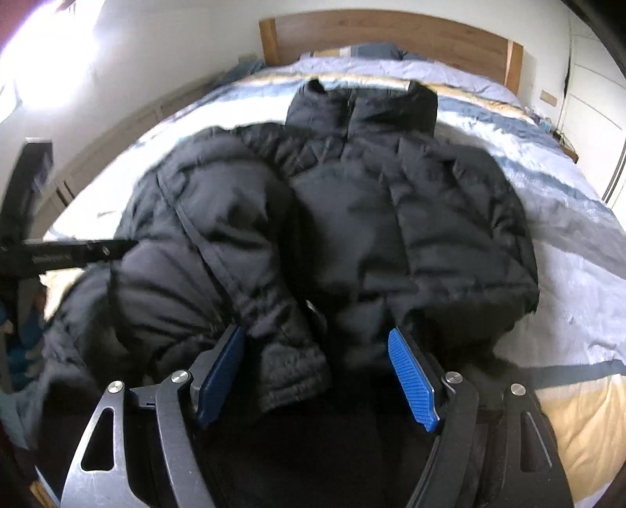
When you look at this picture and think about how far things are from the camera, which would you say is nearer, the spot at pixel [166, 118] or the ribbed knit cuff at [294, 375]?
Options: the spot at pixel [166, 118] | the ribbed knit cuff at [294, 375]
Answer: the ribbed knit cuff at [294, 375]
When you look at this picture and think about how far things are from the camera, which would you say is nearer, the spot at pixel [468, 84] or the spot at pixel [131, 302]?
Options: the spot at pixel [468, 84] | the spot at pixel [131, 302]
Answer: the spot at pixel [131, 302]
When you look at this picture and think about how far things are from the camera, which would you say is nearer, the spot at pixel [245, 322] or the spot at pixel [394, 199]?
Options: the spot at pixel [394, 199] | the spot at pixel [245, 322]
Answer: the spot at pixel [245, 322]
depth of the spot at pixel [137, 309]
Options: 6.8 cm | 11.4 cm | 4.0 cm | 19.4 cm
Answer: 11.4 cm
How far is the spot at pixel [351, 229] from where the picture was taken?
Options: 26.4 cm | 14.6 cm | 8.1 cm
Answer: 14.6 cm
